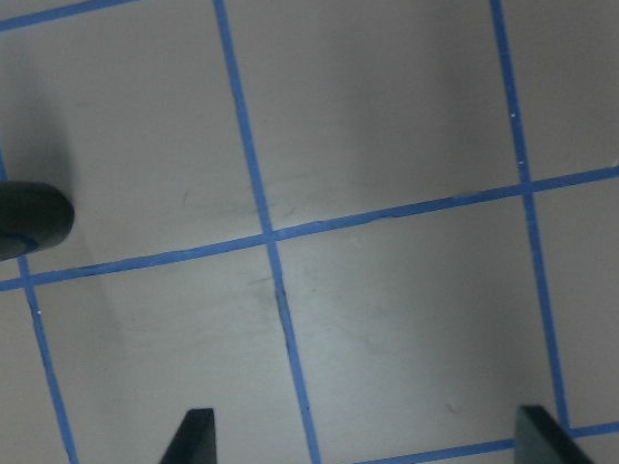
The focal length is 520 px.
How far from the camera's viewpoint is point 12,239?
413mm

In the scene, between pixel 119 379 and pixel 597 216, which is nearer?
pixel 597 216

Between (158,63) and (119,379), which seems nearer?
(158,63)

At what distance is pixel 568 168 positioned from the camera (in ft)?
1.518

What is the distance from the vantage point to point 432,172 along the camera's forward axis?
472 millimetres

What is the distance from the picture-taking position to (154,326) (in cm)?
50.6

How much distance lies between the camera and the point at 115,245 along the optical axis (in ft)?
1.644

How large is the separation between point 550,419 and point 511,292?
366 millimetres

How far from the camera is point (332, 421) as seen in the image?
19.76 inches

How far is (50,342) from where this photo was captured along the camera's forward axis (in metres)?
0.516

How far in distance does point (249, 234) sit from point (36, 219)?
181 mm

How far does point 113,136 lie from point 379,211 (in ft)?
0.853

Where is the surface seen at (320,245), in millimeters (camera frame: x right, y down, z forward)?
(11, 13, 486)

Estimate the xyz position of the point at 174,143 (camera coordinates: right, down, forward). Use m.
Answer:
(-0.126, -0.083, 0.487)

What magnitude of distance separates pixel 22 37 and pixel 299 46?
0.259 metres

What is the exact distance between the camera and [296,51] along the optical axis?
47.1 centimetres

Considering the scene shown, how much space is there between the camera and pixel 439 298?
19.01 inches

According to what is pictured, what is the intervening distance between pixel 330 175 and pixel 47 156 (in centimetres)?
27.0

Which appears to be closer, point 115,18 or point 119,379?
point 115,18

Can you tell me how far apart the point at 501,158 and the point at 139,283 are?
36.0cm

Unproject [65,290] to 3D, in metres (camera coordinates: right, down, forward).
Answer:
(-0.238, 0.057, 0.509)
